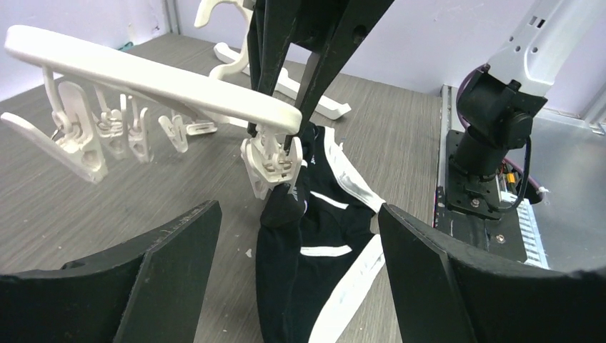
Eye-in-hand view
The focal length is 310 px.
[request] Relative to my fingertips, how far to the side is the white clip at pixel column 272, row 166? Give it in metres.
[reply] left 0.014 m
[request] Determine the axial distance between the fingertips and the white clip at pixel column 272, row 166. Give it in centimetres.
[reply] around 3.2 cm
